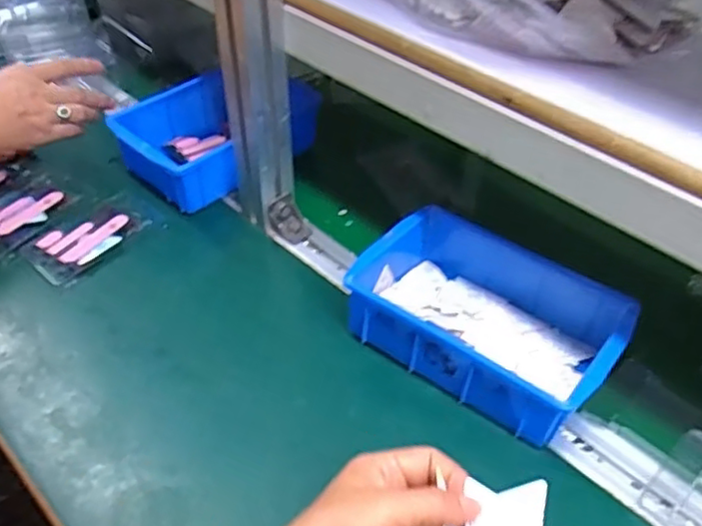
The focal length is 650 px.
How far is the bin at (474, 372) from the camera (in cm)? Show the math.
Opposite edges: (371, 244), (602, 384)
True size ~ 22.3 cm
Size in the image = sqrt((602 - 371)**2 + (384 - 244)**2) = 270 px
Distance from the camera = focal length * true size / size in the image = 650 * 22.3 / 270 = 53.7 cm
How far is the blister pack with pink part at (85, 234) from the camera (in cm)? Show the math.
Opposite edges: (37, 272), (130, 206)
True size ~ 11.4 cm
Size in the image = sqrt((130 - 37)**2 + (272 - 206)**2) = 114 px
Distance from the camera = focal length * true size / size in the image = 650 * 11.4 / 114 = 65.0 cm
